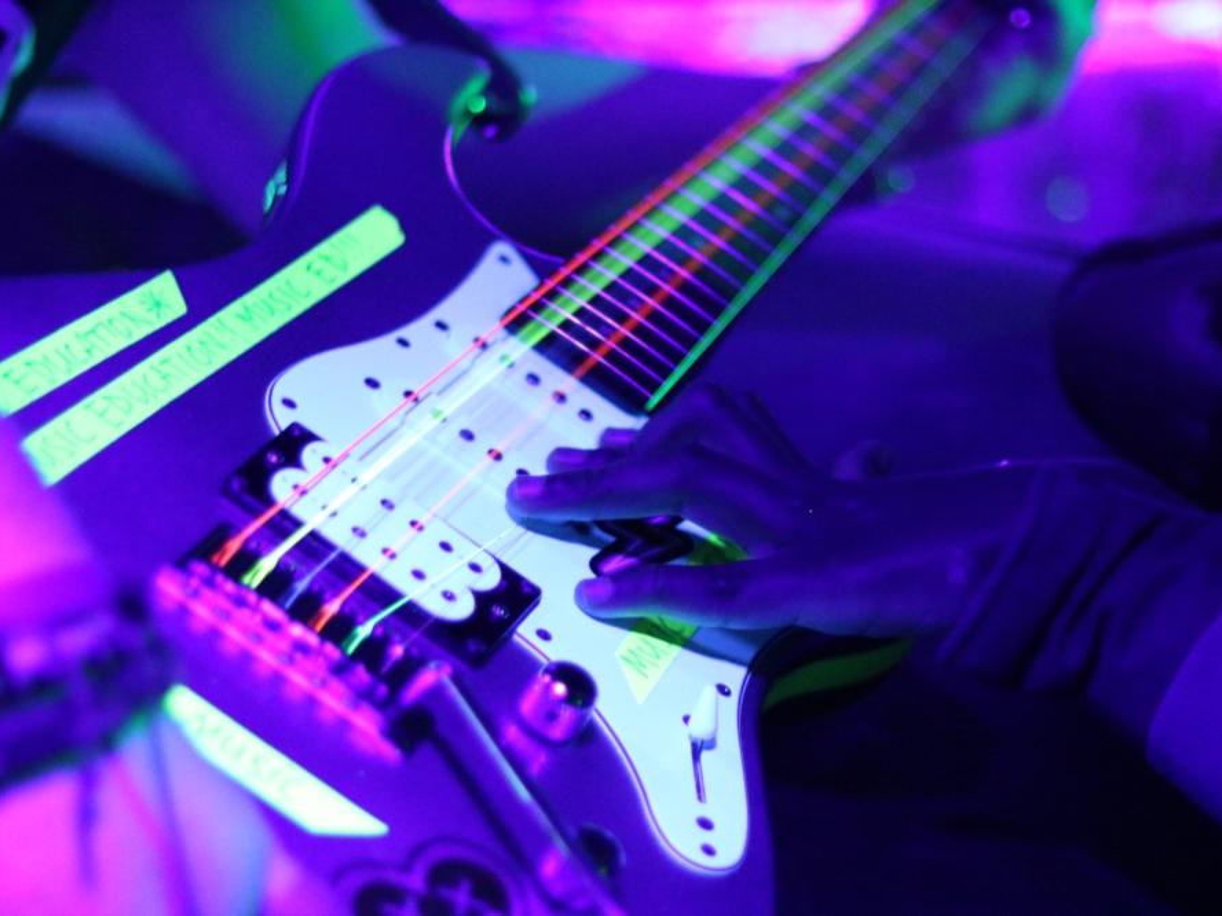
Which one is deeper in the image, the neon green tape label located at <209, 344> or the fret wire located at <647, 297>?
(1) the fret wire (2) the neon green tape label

(1) the fret wire

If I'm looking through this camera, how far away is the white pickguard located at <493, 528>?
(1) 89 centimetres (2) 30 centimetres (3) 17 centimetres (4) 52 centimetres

(4) 52 centimetres

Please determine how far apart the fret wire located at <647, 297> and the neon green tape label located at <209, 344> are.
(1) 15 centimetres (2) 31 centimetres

(1) 15 centimetres

